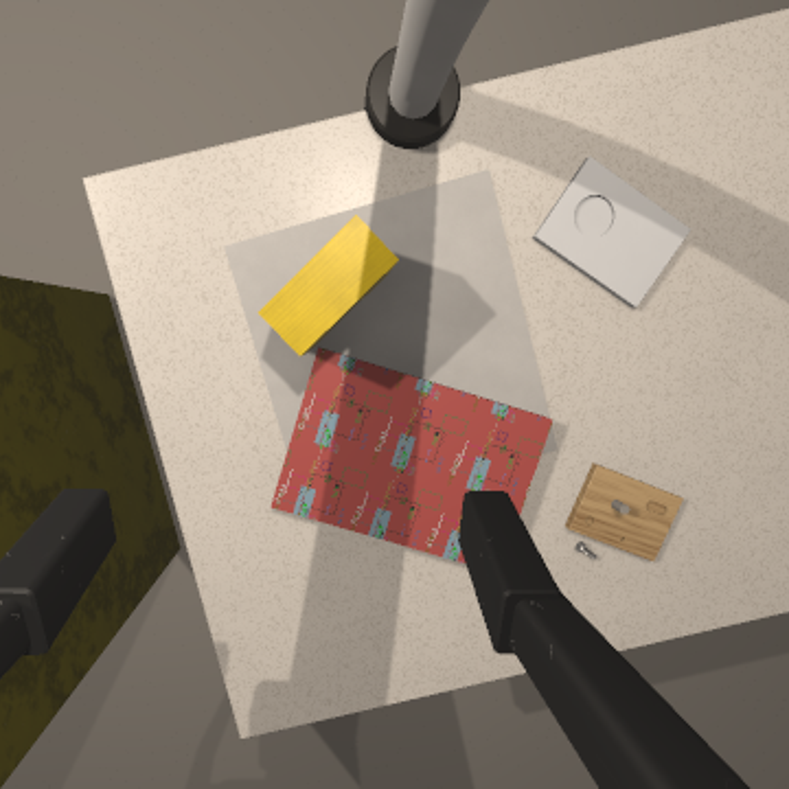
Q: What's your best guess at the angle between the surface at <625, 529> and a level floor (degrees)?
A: 1
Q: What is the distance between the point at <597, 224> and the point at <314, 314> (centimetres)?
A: 31.2
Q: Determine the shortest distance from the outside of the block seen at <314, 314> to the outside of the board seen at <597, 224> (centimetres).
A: 15.1
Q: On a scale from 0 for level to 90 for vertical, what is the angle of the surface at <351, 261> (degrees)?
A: 0
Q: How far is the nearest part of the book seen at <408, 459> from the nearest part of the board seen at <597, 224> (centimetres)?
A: 14.1
